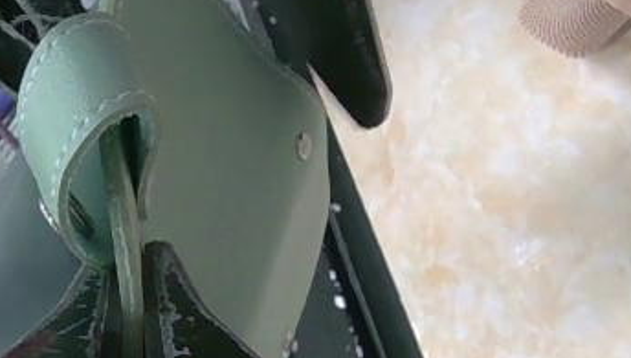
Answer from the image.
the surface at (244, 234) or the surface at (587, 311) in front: the surface at (244, 234)
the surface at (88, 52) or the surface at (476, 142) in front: the surface at (88, 52)
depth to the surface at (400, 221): 49.5 cm
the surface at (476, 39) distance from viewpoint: 47.9 cm
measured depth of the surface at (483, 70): 47.0 cm
